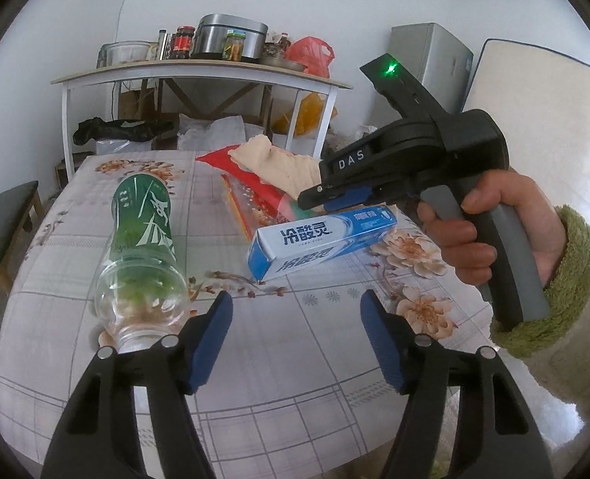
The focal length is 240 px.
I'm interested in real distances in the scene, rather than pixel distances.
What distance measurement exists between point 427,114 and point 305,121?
1.736 metres

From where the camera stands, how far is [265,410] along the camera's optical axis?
0.129m

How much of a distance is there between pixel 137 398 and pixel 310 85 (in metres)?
0.927

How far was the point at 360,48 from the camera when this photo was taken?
164.1cm

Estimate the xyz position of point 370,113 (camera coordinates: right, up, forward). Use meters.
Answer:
(0.746, 1.237, 2.041)

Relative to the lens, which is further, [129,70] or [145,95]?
[145,95]

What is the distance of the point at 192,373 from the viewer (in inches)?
2.49

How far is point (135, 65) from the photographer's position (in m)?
0.504

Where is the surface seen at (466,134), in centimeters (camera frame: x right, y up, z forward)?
(9.6, 5.9, 9.9)

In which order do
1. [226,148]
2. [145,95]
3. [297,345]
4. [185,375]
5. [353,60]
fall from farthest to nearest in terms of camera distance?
[353,60]
[145,95]
[226,148]
[297,345]
[185,375]

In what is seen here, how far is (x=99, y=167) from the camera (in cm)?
37.6

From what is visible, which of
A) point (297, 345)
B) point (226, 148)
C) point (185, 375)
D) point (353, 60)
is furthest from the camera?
point (353, 60)

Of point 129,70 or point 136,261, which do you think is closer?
point 136,261

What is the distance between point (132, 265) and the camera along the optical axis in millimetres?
123

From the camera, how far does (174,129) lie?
109.2cm

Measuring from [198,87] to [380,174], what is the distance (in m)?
2.083

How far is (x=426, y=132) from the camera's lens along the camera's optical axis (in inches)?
4.36

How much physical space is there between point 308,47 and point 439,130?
1009mm

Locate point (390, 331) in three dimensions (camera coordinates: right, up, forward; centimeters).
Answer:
(3.6, -3.5, 8.1)

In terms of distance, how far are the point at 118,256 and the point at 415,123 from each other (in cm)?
19.8

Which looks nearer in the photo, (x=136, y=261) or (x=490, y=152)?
(x=490, y=152)

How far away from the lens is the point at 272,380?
14.9cm

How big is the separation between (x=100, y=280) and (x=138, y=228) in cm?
5.4
